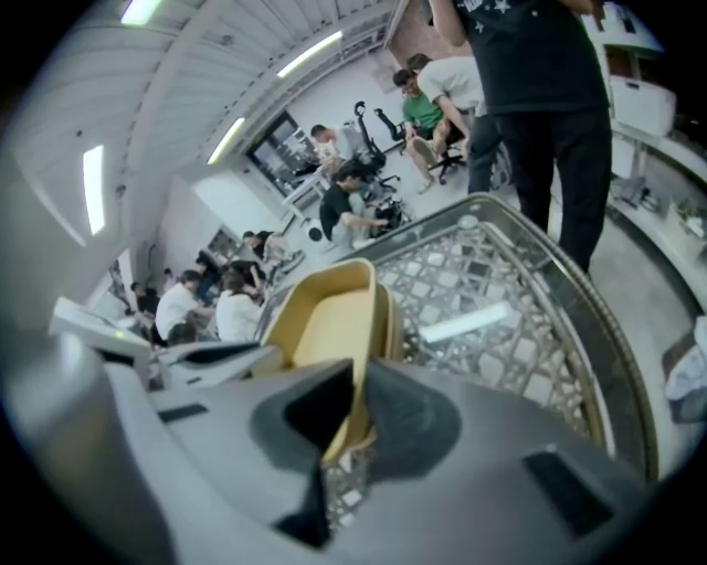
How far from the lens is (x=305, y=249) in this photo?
2448 millimetres

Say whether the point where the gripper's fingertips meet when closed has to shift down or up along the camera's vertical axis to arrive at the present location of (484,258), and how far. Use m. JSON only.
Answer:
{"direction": "up", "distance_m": 0.078}

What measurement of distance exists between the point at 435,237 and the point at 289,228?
451.6 centimetres

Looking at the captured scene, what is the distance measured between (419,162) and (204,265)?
4.814 m

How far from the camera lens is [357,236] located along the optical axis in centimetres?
149.8

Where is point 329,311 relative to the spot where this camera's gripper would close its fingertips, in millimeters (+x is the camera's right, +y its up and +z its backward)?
(-22, 20, -47)

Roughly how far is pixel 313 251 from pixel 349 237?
92.8 centimetres

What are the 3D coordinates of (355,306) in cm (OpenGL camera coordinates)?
(-0.4, -2.7, -14.9)

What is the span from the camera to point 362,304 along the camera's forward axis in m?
0.148

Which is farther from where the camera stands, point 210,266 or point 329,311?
point 210,266

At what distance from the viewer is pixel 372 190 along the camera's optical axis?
2.024 m

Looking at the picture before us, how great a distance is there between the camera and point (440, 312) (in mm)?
193

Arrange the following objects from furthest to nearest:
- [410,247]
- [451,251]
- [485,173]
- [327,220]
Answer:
[327,220]
[485,173]
[410,247]
[451,251]

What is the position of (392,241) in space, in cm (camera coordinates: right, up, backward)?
(6.4, 6.9, -31.4)

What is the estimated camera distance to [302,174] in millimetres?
2030

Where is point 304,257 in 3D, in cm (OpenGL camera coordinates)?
(-79.5, 27.5, -229.4)

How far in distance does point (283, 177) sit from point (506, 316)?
2.281 meters

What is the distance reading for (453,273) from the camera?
21.2 cm

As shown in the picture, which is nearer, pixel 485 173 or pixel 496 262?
pixel 496 262

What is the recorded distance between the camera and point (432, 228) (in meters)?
0.279

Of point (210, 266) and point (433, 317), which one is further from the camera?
point (210, 266)

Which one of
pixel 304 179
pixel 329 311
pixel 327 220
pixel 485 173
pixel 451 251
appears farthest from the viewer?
pixel 304 179

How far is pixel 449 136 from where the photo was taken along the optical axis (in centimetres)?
112.3

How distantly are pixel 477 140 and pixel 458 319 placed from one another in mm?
1090

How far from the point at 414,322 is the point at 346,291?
4.21 inches

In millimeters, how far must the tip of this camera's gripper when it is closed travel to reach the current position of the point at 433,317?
133

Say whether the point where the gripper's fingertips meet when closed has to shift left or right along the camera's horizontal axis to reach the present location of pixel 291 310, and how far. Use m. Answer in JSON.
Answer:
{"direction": "left", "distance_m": 0.056}
